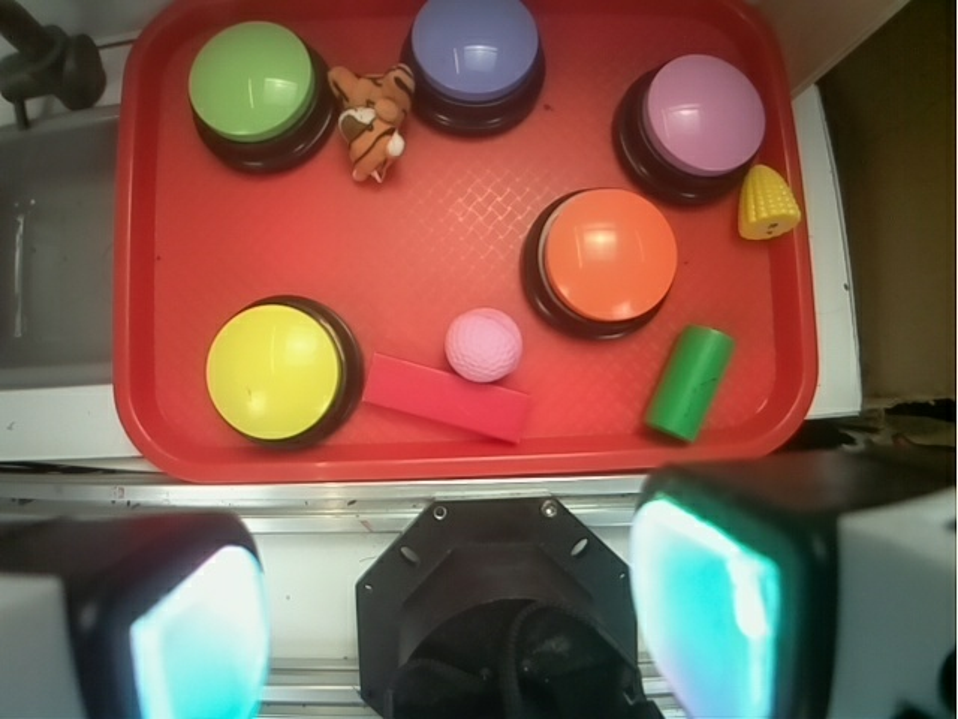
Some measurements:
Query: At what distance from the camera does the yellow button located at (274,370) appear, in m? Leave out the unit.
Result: 0.258
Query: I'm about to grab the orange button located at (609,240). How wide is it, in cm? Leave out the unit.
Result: 7.0
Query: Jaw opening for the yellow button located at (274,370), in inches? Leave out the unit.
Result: 2.8
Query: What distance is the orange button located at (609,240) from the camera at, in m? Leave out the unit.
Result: 0.259
